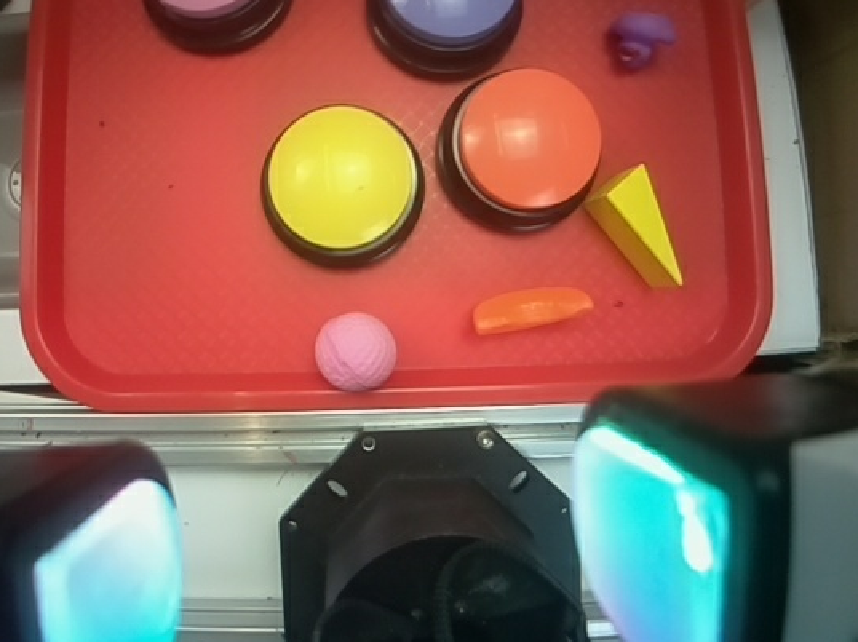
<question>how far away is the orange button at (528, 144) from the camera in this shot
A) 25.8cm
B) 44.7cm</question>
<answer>A)</answer>
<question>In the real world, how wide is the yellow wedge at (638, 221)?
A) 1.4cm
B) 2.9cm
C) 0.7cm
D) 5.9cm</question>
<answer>B)</answer>
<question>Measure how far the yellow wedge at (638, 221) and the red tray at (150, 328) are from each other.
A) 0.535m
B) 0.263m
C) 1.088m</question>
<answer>B)</answer>
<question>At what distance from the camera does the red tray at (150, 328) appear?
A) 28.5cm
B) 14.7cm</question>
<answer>A)</answer>
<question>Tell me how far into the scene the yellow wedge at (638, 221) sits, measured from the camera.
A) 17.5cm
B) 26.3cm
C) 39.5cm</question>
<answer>B)</answer>
